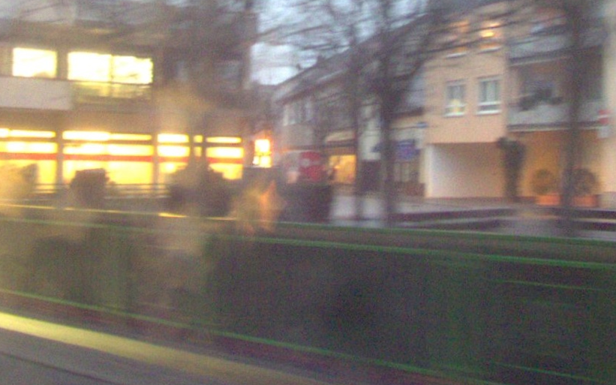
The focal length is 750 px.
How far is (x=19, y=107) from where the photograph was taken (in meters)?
25.5

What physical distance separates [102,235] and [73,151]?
18.6m

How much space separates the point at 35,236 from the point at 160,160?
23.5 metres

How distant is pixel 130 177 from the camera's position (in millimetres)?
29758

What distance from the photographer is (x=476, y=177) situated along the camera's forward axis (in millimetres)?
37754

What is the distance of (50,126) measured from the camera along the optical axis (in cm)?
2807

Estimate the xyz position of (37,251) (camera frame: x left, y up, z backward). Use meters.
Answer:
(2.58, -0.54, -6.94)

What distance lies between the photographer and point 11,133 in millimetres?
27225

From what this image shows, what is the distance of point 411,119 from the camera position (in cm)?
3858

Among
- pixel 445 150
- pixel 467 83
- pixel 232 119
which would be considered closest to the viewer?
pixel 232 119

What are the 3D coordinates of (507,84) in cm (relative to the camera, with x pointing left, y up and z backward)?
(-839, 452, -3285)

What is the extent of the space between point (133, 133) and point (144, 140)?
0.57 metres

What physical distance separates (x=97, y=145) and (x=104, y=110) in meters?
2.28

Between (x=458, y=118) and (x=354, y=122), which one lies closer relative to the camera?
(x=458, y=118)

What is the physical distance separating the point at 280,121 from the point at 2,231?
32053 millimetres

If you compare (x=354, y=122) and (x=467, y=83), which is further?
(x=354, y=122)

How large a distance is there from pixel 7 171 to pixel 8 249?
71.1 ft

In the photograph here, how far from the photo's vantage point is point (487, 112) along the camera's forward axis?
111ft

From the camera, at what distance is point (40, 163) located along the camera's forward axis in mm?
27976

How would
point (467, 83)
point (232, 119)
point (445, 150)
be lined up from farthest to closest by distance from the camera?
point (445, 150), point (467, 83), point (232, 119)

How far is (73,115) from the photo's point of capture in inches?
1123

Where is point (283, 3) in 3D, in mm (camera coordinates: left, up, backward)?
(388, 2810, -11292)

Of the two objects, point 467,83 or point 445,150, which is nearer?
point 467,83
